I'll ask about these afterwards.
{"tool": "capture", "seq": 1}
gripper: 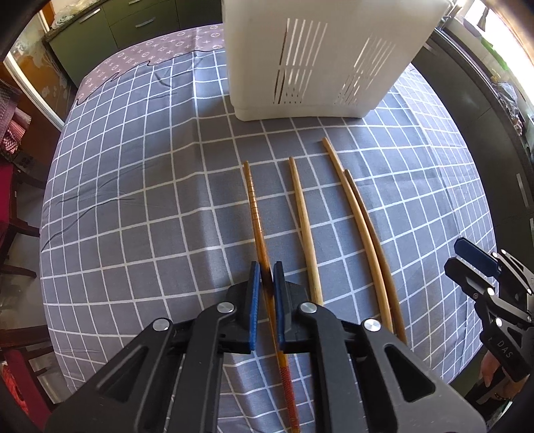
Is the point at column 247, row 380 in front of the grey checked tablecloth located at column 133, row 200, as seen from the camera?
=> Yep
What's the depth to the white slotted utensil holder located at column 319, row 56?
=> 0.097 m
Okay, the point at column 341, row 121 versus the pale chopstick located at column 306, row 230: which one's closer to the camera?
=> The pale chopstick located at column 306, row 230
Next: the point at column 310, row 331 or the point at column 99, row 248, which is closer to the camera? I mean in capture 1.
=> The point at column 310, row 331
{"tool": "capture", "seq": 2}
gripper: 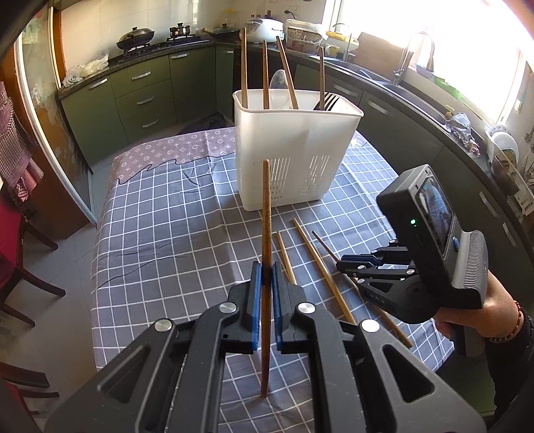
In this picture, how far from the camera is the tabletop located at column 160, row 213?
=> 0.281 m
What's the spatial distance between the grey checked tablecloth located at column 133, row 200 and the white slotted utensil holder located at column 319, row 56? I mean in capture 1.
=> 0.167 m
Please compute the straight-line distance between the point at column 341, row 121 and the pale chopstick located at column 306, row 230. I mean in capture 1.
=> 0.114 m
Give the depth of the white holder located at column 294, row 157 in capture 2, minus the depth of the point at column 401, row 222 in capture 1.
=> 0.077 m
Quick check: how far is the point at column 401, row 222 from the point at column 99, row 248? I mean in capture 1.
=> 0.252 m
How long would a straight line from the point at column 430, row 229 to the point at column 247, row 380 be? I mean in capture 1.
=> 0.204 m
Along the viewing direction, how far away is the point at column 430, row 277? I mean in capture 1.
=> 0.140 m
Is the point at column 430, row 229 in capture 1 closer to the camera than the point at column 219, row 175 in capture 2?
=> Yep
